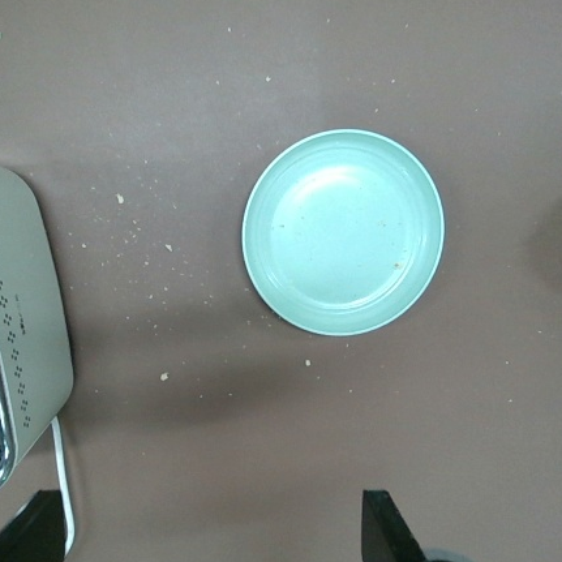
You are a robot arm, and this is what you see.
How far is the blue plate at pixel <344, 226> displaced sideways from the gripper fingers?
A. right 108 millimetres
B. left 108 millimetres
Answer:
A. right 108 millimetres
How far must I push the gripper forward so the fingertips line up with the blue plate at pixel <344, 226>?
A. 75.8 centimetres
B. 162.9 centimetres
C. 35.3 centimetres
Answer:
C. 35.3 centimetres
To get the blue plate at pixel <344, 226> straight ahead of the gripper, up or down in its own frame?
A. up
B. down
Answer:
A. up
